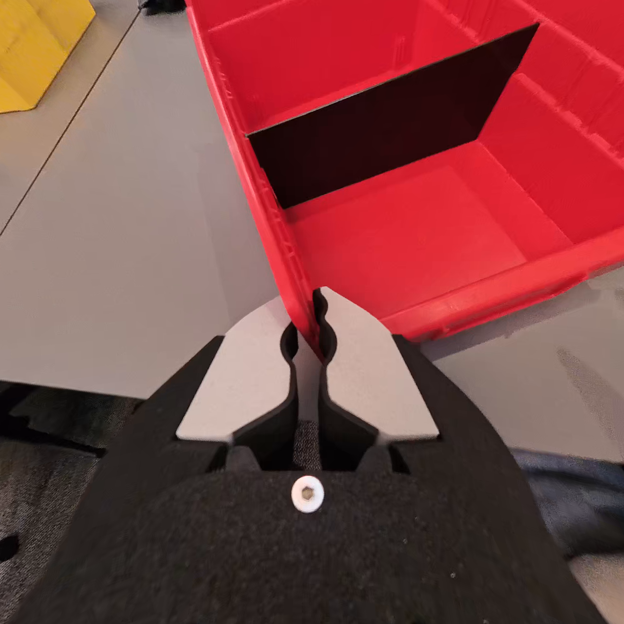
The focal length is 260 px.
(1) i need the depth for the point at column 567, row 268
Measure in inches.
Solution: 4.9 in
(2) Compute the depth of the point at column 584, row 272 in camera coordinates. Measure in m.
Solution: 0.125 m
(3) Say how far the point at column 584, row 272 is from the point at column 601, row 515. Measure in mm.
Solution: 205 mm
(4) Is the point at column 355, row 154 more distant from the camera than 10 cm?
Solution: yes
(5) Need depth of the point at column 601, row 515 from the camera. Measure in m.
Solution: 0.196 m
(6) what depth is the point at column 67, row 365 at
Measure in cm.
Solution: 21.4 cm
